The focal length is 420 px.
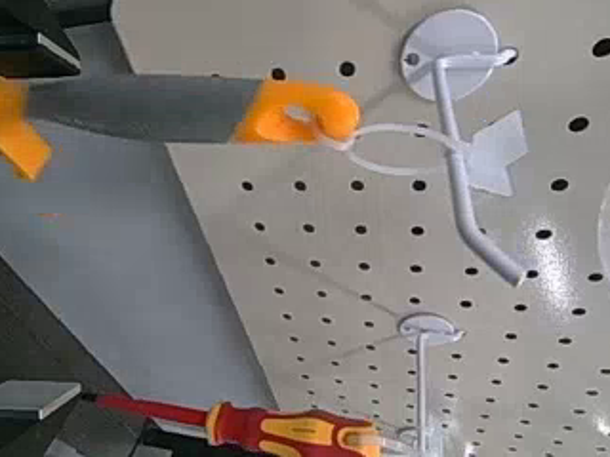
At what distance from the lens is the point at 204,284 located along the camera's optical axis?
0.342 metres

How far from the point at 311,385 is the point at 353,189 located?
221 millimetres

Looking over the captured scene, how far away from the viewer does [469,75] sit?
15.6cm

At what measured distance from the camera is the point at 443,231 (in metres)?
0.213

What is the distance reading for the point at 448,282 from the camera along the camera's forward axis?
23.8 centimetres

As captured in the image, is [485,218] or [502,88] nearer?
[502,88]

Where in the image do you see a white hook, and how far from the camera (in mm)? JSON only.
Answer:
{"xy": [458, 86], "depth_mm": 159}

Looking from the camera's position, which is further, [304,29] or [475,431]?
[475,431]

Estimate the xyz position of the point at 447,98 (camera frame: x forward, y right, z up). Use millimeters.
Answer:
(132, 44, 41)

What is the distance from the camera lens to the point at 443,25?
14.7cm

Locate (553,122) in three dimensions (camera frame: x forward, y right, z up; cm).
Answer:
(16.5, 9.6, 4.1)

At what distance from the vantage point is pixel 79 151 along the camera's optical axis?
0.866 ft

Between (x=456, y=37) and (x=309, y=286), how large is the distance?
16.5 centimetres

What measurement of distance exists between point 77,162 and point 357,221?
193 millimetres

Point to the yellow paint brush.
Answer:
(143,111)

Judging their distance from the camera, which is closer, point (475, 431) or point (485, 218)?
point (485, 218)

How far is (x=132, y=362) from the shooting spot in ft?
1.611

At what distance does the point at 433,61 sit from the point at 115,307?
14.67 inches

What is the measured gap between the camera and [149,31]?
0.559 feet
